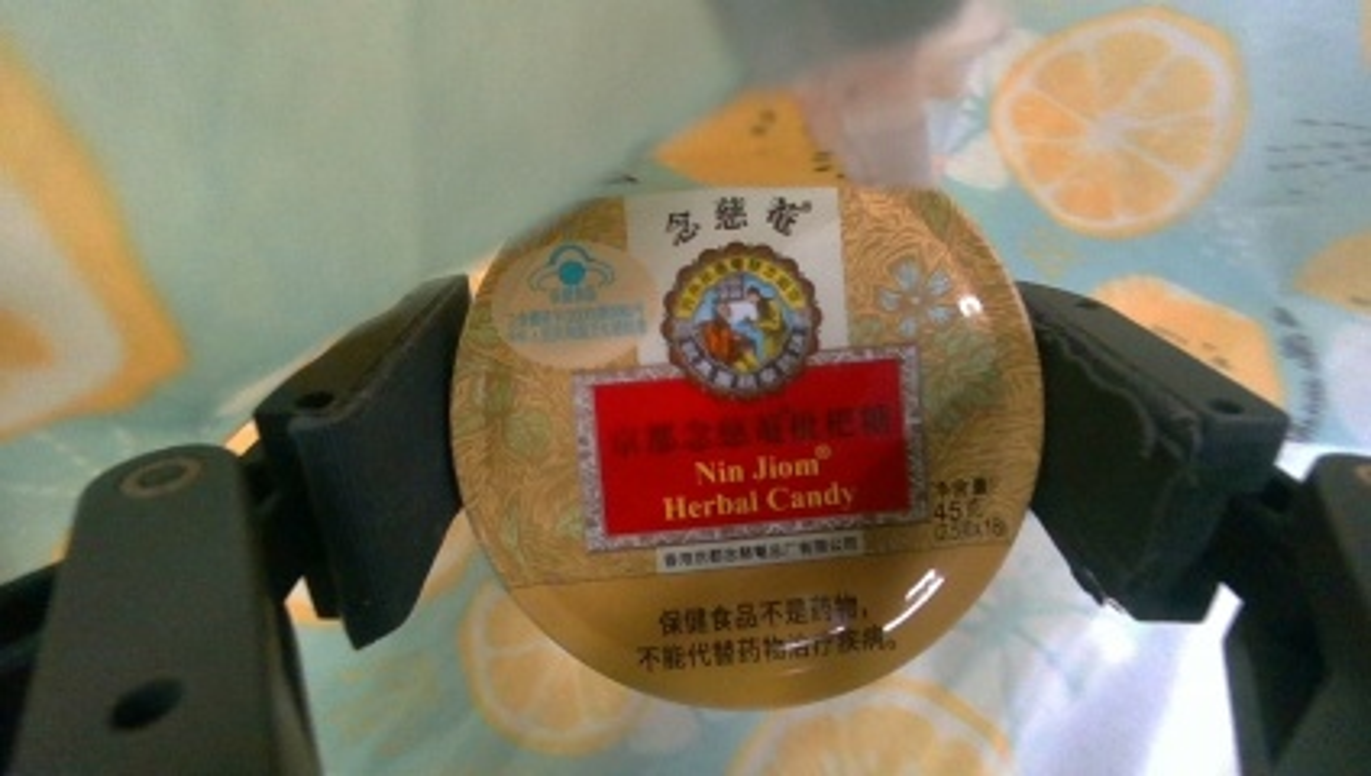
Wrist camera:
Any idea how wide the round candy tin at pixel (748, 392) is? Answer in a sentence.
The real width of the round candy tin at pixel (748, 392) is roughly 2.5 in.
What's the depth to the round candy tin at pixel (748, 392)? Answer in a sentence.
The round candy tin at pixel (748, 392) appears at a camera distance of 2.9 in.
